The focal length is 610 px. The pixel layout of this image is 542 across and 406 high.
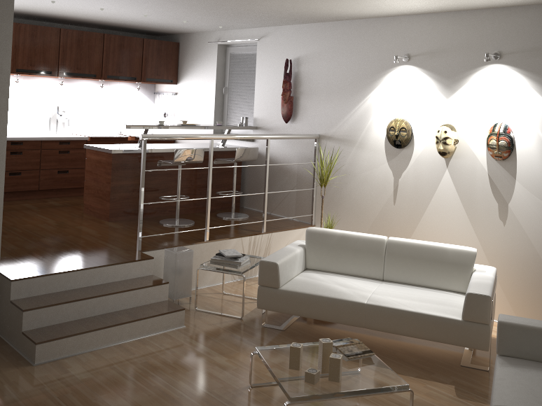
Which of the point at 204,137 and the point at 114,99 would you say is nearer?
the point at 204,137

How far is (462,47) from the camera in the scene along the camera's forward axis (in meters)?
5.60

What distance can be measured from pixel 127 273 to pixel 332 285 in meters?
1.72

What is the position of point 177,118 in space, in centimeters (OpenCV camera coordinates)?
(-141, -126, 916)

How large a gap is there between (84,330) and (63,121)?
15.0ft

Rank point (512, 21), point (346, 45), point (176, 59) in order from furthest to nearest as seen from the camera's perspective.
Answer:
point (176, 59), point (346, 45), point (512, 21)

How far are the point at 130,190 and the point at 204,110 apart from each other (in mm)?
2142

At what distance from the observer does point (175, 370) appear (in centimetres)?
442

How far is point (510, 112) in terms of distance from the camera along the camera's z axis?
5339mm

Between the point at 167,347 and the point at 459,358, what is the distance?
2.18 metres

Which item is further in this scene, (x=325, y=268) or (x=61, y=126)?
(x=61, y=126)

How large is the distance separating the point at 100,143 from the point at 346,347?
17.8 ft

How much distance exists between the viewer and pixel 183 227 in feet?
22.1

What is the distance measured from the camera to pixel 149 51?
8.68 m

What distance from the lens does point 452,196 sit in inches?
231

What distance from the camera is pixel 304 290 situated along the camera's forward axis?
4.99 m

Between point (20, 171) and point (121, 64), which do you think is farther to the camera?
point (121, 64)

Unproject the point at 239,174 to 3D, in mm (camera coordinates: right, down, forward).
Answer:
(-413, -369, 7997)

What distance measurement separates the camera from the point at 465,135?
5689mm

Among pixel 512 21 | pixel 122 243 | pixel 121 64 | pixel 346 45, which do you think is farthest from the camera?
pixel 121 64

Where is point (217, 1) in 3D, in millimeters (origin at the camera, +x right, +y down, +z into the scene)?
(-526, -1945, 5751)

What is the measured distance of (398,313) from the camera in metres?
4.69

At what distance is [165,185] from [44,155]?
1.86m
